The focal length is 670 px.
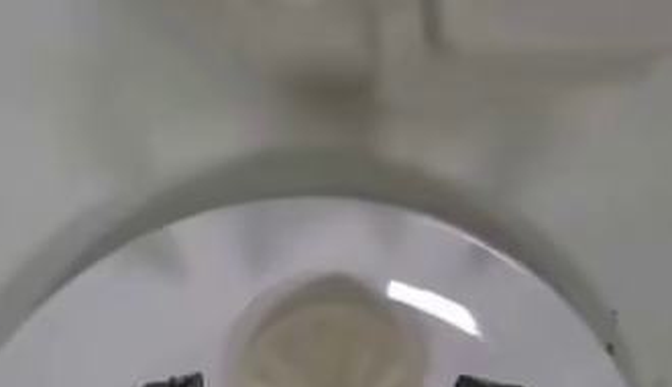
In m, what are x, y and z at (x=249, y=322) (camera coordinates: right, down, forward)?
(-0.036, 0.054, 0.273)

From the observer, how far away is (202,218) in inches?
10.02

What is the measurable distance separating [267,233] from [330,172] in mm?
50

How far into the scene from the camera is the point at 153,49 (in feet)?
0.948

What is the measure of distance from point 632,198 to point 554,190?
0.131ft

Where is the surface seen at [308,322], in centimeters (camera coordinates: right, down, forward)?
(-1.2, 5.4, 27.7)

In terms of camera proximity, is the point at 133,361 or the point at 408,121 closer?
the point at 133,361

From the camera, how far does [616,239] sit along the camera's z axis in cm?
32.1

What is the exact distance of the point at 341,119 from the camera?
0.302 m

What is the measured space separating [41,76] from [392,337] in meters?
0.186

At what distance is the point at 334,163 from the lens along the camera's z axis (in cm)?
29.9

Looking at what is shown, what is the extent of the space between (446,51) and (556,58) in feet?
0.179

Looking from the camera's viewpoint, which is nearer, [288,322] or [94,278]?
[94,278]

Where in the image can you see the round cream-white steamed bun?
[328, 363]

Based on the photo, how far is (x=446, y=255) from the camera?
0.276 metres

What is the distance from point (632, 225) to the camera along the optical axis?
0.324 metres

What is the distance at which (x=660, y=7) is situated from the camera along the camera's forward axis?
340 mm
